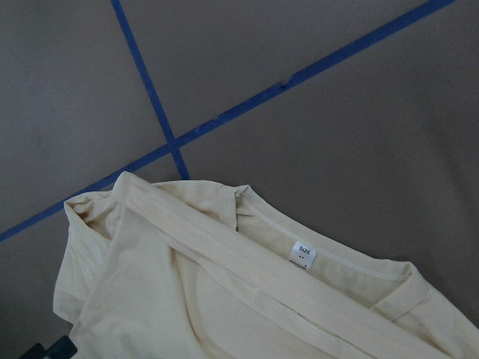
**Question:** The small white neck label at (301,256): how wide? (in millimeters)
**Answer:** ~20 millimeters

